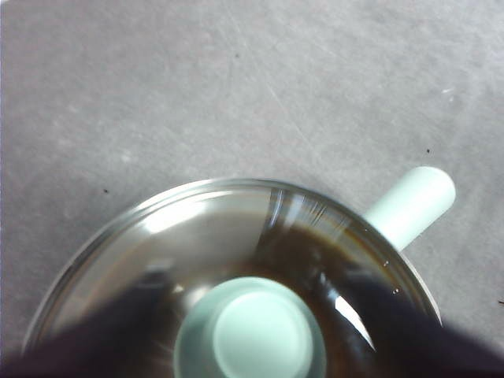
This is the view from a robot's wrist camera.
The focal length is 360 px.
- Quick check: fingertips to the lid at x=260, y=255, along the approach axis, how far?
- About 4.1 cm
